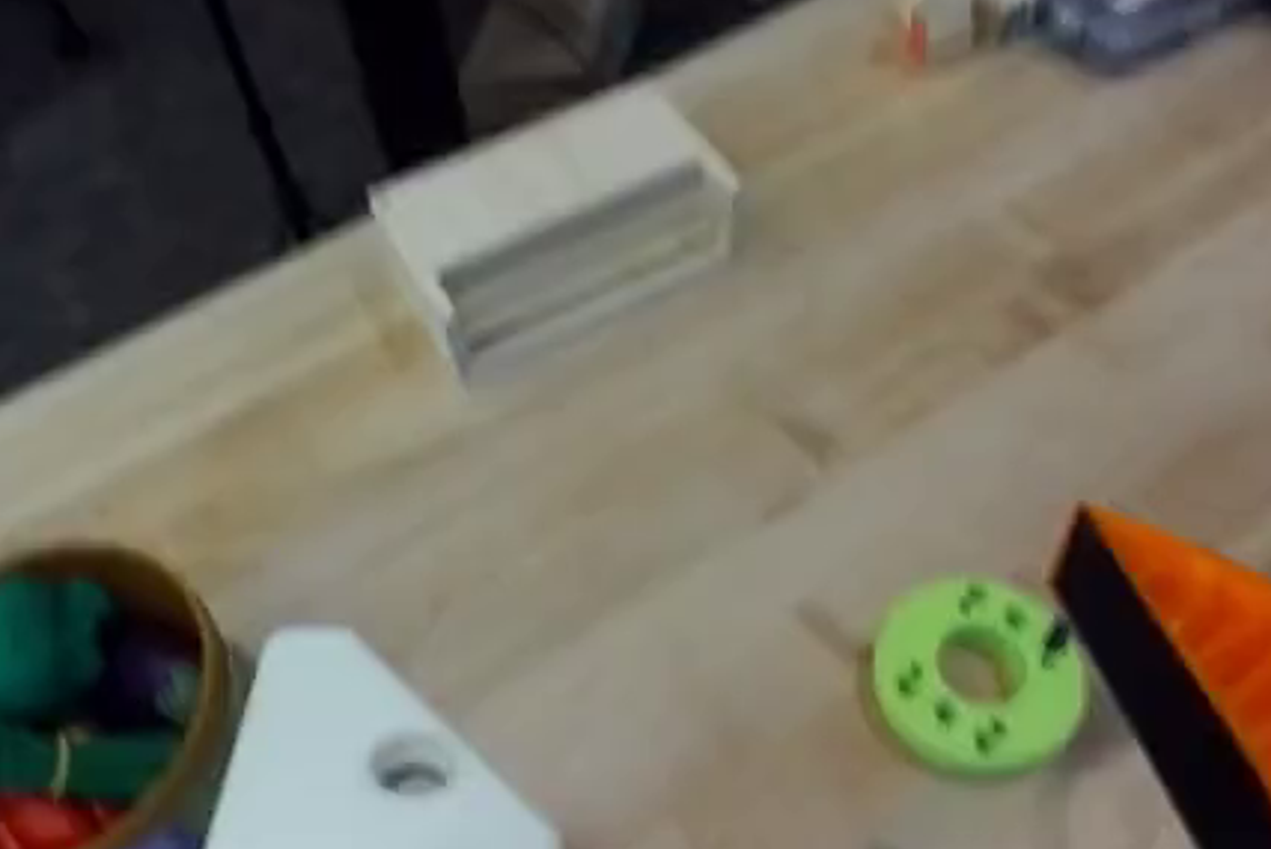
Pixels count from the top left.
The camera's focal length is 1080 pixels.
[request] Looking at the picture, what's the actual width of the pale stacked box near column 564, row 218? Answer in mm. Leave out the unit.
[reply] 119
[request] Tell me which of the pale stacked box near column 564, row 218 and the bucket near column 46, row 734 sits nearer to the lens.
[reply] bucket
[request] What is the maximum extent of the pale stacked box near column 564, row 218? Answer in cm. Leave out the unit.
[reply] 18.8
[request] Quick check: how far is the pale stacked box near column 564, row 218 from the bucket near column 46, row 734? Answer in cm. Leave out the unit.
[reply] 36.2
